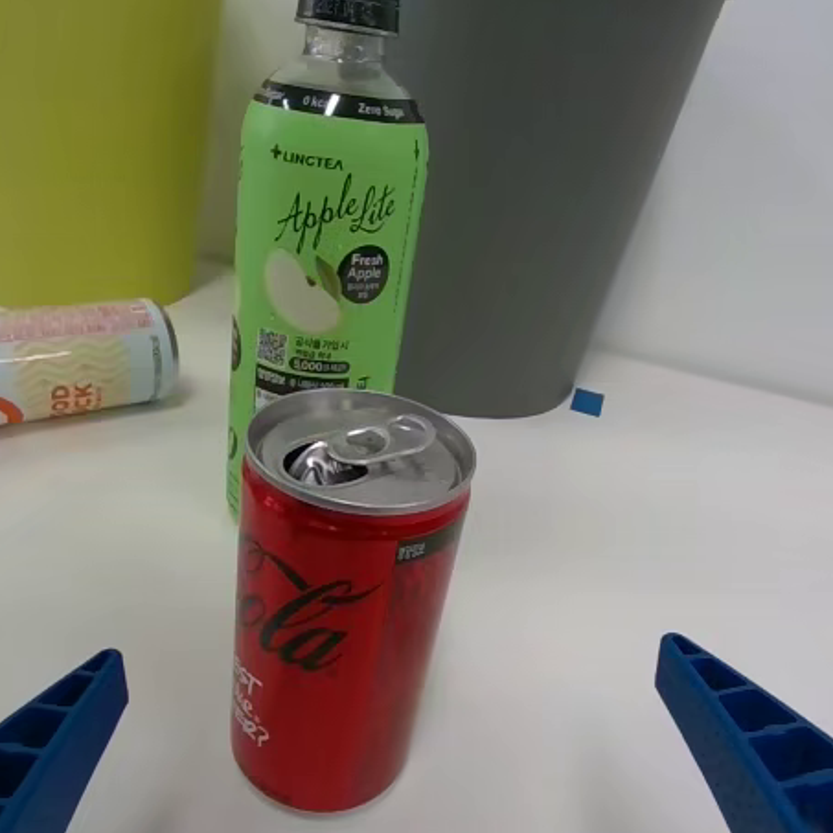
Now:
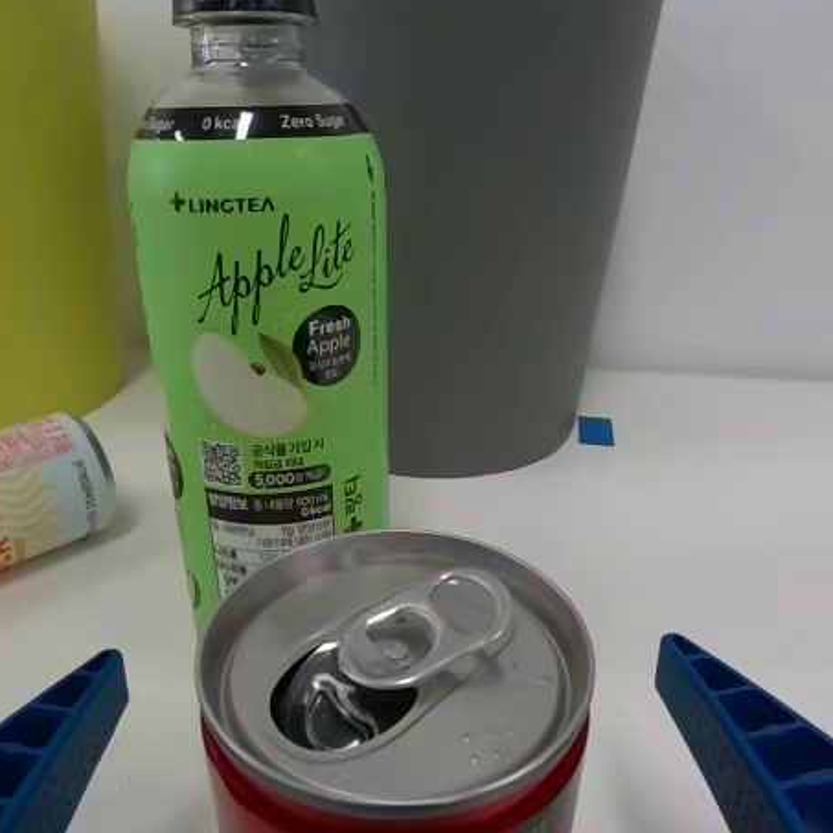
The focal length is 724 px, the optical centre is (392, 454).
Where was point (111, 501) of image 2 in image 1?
[173, 377]
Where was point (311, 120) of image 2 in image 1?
[380, 109]
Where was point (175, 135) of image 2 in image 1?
[283, 103]
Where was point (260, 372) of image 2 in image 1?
[311, 284]
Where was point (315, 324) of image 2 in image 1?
[357, 256]
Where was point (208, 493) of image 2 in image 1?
[258, 368]
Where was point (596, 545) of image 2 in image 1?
[557, 486]
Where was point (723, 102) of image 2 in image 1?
[761, 132]
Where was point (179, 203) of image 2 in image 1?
[277, 152]
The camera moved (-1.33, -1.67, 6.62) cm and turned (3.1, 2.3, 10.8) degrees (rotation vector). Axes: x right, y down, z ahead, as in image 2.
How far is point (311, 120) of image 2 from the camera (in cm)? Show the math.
Match in image 1: (380, 109)
Lens distortion: small
With the camera's turn undone = (380, 109) rotated by (-3.1, -2.3, -10.8) degrees = (292, 165)
Shift in y = 165 − 120 = 45 px
Pixels from centre = 165 − 454 = -289 px
Depth = (focal length × move down − pixels from centre × move ahead) ÷ shift = (724 × (-1.67) − (-289) × 6.62) ÷ 45 = (-1209.08 − (-1913.18)) ÷ 45 = 704.1 ÷ 45 = 15.6 cm
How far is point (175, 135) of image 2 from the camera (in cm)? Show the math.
Match in image 1: (283, 103)
Lens distortion: small
With the camera's turn undone = (283, 103) rotated by (-3.1, -2.3, -10.8) degrees = (197, 176)
Shift in y = 176 − 135 = 41 px
Pixels from centre = 176 − 454 = -278 px
Depth = (focal length × move down − pixels from centre × move ahead) ÷ shift = (724 × (-1.67) − (-278) × 6.62) ÷ 41 = (-1209.08 − (-1840.36)) ÷ 41 = 631.28 ÷ 41 = 15.4 cm
